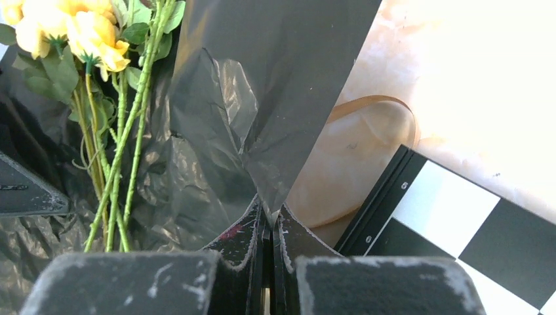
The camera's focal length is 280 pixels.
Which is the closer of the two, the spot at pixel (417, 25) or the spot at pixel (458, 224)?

The spot at pixel (458, 224) sits closer.

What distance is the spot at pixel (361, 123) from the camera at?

I'd estimate 198 mm.

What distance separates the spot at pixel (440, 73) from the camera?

Estimated at 180 mm.

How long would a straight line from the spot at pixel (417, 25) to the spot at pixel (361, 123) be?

Close to 74 mm.

